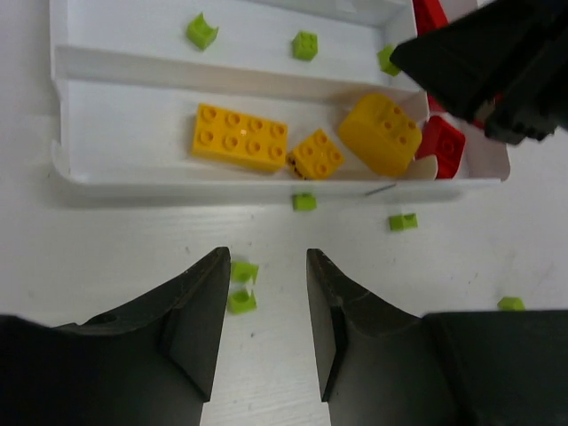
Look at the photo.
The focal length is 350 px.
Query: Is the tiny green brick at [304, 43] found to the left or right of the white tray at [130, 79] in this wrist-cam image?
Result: Right.
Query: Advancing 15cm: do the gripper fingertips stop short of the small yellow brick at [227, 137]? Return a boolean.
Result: False
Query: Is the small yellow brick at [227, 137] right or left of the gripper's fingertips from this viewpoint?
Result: Left.
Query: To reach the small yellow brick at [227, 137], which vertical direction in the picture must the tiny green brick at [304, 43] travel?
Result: Down.
